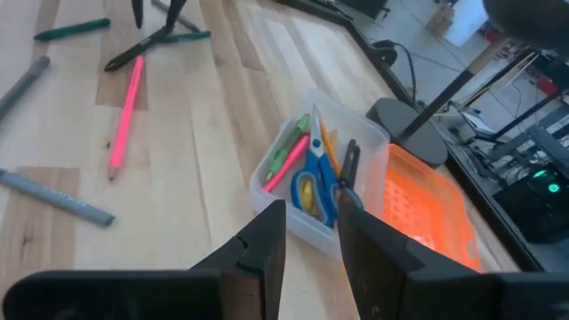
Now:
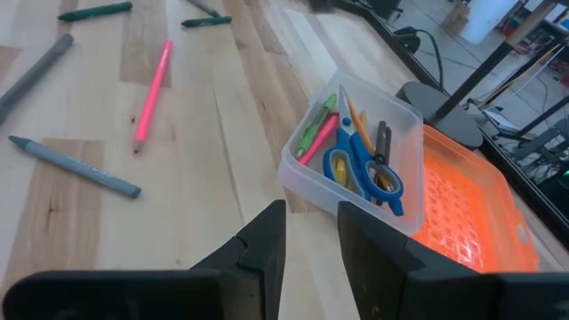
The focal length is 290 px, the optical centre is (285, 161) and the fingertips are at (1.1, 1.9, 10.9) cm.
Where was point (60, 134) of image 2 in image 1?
[34, 163]
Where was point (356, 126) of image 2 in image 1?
[325, 147]
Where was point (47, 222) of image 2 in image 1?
[22, 252]
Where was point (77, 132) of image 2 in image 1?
[52, 160]
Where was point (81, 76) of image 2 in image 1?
[57, 100]
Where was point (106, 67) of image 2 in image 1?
[82, 89]
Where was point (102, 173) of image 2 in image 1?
[77, 202]
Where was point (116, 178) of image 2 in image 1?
[91, 206]
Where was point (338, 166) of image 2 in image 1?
[305, 188]
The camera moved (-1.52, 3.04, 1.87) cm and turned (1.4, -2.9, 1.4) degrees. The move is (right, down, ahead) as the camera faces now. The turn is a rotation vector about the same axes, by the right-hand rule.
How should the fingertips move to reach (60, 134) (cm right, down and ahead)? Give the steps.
In image 1: (34, 163)
Lens distortion: small
Corrected for the turn = (34, 163) rotated by (-1.4, 2.9, -1.4) degrees = (59, 176)
Parallax in y = 176 - 134 = 42 px
Pixels from centre = 176 - 161 = 15 px
Depth = (focal length × move down - pixels from centre × move ahead) / parallax = (290 × 3.04 - 15 × 1.87) / 42 = (881.6 - 28.05) / 42 = 853.55 / 42 = 20.3 cm
Right of the camera ≈ -16.0 cm
Down from the camera ≈ -1.9 cm
From the fingertips = (right, down, depth) - fingertips = (-16.0, -1.9, 20.3) - (1.1, 1.9, 10.9) = (-17.1, -3.8, 9.4) cm
Would closing now pinch that exact spot? no
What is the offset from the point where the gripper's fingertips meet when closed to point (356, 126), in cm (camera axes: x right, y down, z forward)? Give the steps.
In image 1: (325, 147)
Lens distortion: small
Corrected for the turn = (325, 147) rotated by (-1.4, 2.9, -1.4) degrees = (340, 153)
Parallax in y = 153 - 126 = 27 px
Pixels from centre = 153 - 161 = -8 px
Depth = (focal length × move down - pixels from centre × move ahead) / parallax = (290 × 3.04 - (-8) × 1.87) / 27 = (881.6 - (-14.96)) / 27 = 896.56 / 27 = 33.2 cm
Right of the camera = (x - centre x) × depth / focal length = (356 - 285) × 33.2 / 290 = 8.1 cm
Down from the camera = (y - centre y) × depth / focal length = (126 - 161) × 33.2 / 290 = -4.0 cm
From the fingertips = (right, down, depth) - fingertips = (8.1, -4.0, 33.2) - (1.1, 1.9, 10.9) = (7.0, -5.9, 22.3) cm
Would closing now pinch that exact spot? no
